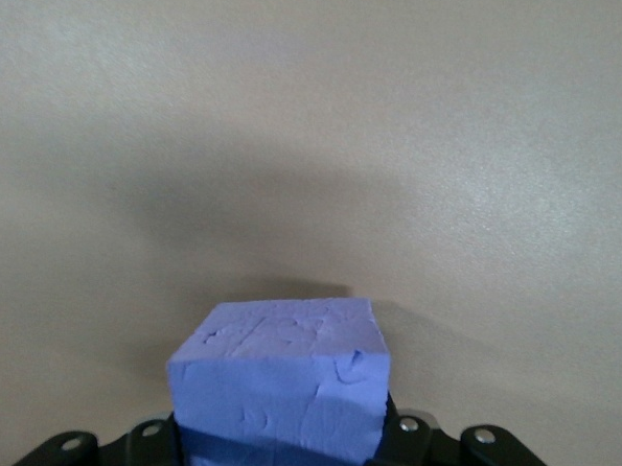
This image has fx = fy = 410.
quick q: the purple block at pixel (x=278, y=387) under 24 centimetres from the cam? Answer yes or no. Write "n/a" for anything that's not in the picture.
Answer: yes
